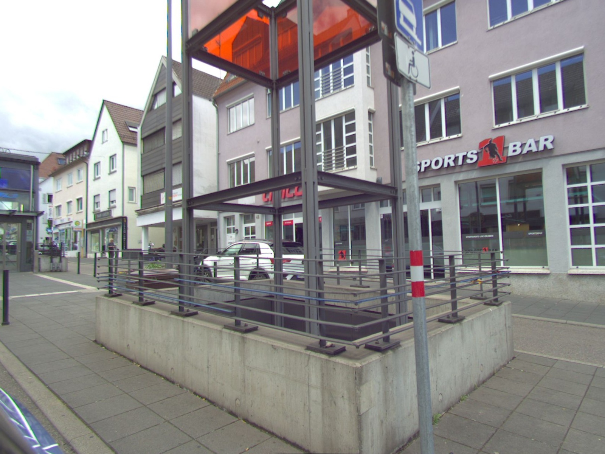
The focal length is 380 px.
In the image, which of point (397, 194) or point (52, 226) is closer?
point (397, 194)

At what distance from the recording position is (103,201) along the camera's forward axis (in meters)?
33.3

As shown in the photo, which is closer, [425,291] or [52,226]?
[425,291]

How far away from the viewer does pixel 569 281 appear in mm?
9688

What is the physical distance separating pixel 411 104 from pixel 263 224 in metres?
16.7

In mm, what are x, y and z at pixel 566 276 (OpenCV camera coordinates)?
(6979, 1283, 9683)

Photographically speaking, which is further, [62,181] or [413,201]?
[62,181]

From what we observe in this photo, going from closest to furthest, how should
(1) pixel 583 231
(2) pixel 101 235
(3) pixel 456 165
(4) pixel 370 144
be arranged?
(1) pixel 583 231, (3) pixel 456 165, (4) pixel 370 144, (2) pixel 101 235

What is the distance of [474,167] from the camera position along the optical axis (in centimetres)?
1144

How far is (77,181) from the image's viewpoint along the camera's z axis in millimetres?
38431

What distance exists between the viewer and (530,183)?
524 inches

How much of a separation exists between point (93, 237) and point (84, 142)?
9.47 metres

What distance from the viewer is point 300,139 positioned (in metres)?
3.65

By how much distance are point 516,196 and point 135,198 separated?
28013 millimetres

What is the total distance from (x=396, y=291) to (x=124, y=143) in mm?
27669

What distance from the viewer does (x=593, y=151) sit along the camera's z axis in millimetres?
9370

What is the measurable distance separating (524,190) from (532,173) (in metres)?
1.90

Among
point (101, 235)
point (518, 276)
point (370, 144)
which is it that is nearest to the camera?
point (518, 276)

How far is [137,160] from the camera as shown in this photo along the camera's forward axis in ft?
105

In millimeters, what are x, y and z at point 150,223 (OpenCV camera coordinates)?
(-10597, -241, 26914)

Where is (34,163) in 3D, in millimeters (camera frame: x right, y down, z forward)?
(-12009, -2762, 17490)

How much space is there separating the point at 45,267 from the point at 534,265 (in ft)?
62.9

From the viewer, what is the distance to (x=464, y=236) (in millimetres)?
11772
